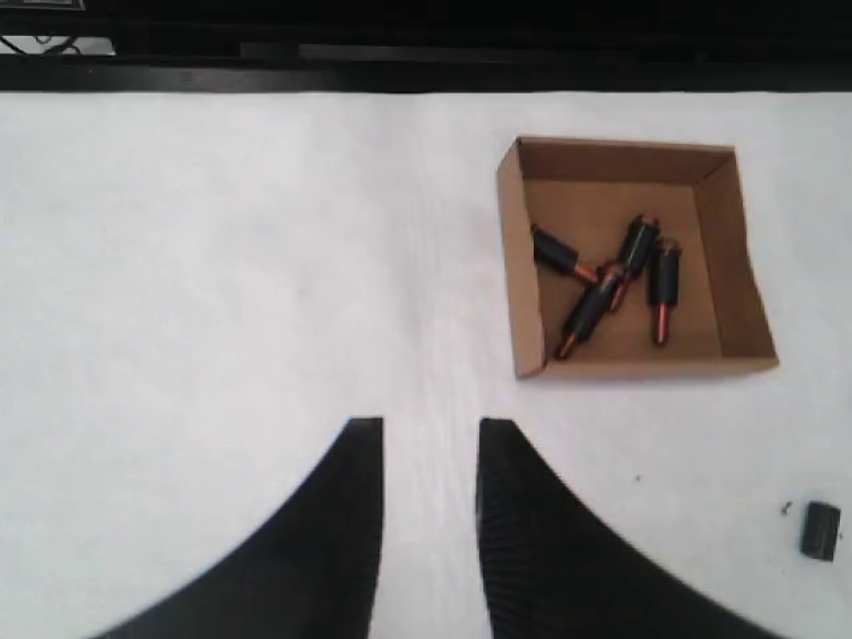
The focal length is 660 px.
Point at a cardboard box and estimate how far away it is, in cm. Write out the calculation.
Pixel: (581, 189)
Endpoints: (506, 261), (745, 249)
Size in pixels = √((745 − 506)² + (261 − 249)²) = 239 px
Physical size ≈ 16.4 cm
Depth = focal length × physical size ÷ size in pixels = 660 × 16.4 ÷ 239 = 45.3 cm
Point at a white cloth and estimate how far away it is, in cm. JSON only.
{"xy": [237, 273], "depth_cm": 40.2}
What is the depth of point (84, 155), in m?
0.407
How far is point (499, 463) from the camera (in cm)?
9.7
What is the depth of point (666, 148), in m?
0.426
